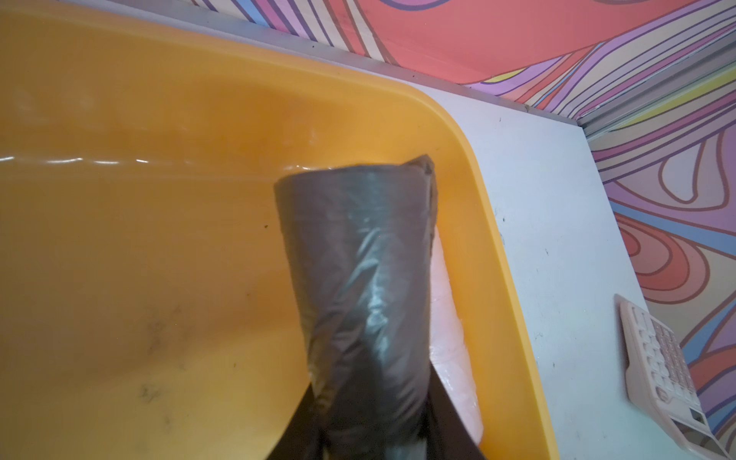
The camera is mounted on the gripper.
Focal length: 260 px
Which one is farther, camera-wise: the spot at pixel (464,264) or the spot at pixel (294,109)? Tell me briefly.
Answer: That would be the spot at pixel (464,264).
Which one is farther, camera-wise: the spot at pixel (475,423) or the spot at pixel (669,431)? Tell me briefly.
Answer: That would be the spot at pixel (669,431).
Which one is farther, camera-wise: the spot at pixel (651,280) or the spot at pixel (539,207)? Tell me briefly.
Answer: That would be the spot at pixel (651,280).
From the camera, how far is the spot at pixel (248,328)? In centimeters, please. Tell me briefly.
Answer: Depth: 14.5 cm.
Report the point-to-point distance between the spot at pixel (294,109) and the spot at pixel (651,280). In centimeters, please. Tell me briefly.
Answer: roughly 57.9 cm
